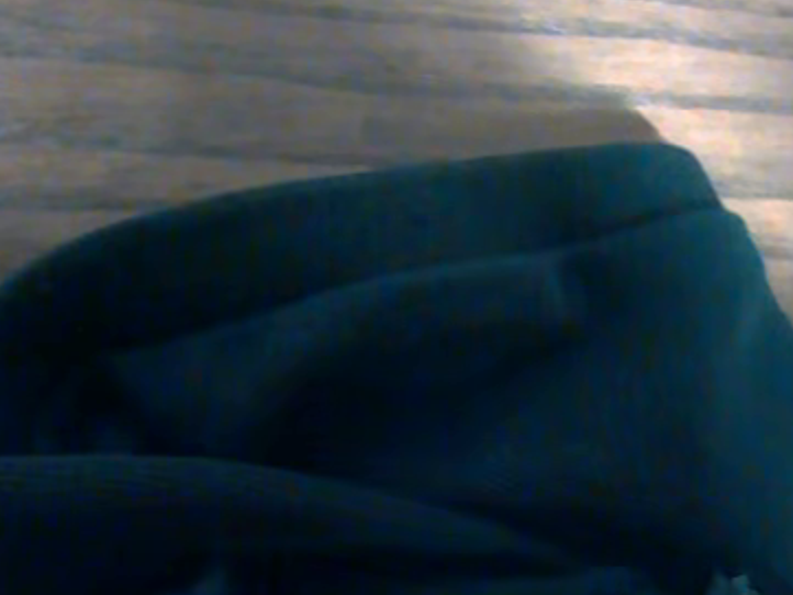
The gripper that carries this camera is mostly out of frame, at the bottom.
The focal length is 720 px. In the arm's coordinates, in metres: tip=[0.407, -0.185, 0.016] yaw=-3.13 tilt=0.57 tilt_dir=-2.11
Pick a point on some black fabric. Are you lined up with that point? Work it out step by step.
Black fabric: pixel (420, 391)
Spot straight below the gripper: (427, 564)
Gap right in the image: about 0.001 m
Gap up in the image: about 0.025 m
Image right, in the arm's axes = (cos(yaw), sin(yaw)) = (cos(-3.13), sin(-3.13)) = (-1.000, -0.012)
Image up, in the arm's axes = (-sin(yaw), cos(yaw)) = (0.012, -1.000)
Move = gap right * image right + gap up * image up = 0.001 * (-1.000, -0.012) + 0.025 * (0.012, -1.000) = (-0.001, -0.025) m
Target = tip + move = (0.407, -0.185) + (-0.001, -0.025) = (0.406, -0.210) m
Distance to move = sqrt((-0.001)^2 + (-0.025)^2) = 0.025 m
Lined up (within 0.02 m)? 0.025 >= 0.02, so no
